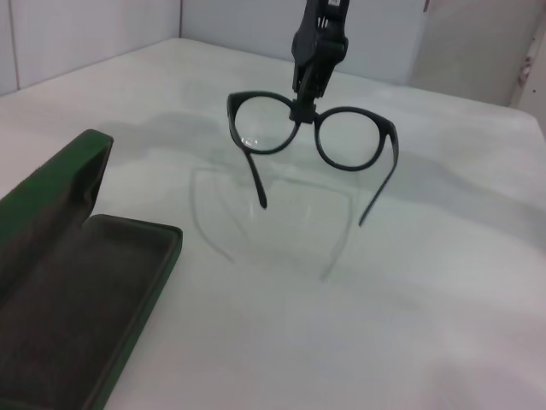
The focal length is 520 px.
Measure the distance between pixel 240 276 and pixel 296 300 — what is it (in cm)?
4.1

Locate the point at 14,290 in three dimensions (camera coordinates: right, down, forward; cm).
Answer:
(-13.3, 4.4, 26.9)

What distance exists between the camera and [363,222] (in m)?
0.43

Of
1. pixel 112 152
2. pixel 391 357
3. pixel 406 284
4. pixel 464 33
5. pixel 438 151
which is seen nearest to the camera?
pixel 391 357

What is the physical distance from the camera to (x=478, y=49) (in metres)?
1.71

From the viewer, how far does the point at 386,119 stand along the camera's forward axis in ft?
2.08

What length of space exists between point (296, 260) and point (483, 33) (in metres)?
1.58

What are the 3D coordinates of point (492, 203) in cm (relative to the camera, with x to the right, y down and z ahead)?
(20.6, -0.2, 49.5)

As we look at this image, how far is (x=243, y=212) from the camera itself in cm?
41.8

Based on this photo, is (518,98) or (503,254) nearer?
(503,254)

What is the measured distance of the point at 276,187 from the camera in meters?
0.46

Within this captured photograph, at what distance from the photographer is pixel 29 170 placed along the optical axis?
1.389 feet

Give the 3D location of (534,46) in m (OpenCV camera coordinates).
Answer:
(0.855, -0.518, 1.731)

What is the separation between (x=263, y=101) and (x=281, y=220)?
285 millimetres

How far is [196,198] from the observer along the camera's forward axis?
1.397 feet

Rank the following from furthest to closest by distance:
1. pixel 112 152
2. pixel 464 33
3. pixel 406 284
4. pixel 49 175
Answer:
pixel 464 33, pixel 112 152, pixel 406 284, pixel 49 175

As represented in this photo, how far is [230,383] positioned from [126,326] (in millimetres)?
62

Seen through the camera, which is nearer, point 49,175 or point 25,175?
point 49,175

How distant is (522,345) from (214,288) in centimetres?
19.2

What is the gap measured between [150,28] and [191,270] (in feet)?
1.79

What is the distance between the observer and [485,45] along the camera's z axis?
170.8cm

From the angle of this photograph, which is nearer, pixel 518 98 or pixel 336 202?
pixel 336 202

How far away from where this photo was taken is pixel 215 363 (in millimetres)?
276
